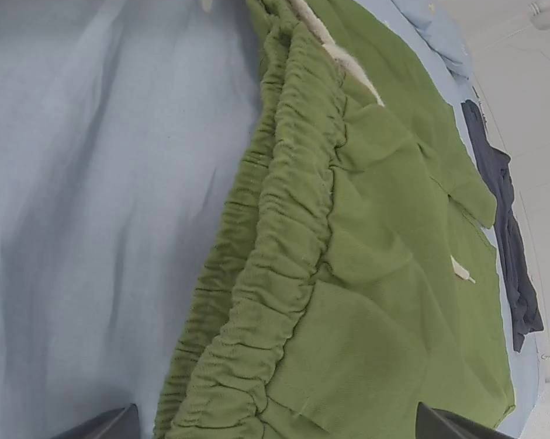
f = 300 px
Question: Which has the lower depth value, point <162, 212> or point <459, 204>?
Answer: point <162, 212>

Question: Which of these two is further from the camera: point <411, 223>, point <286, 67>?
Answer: point <411, 223>

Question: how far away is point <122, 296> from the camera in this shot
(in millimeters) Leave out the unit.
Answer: 85

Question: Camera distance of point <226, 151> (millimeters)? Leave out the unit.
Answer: 132

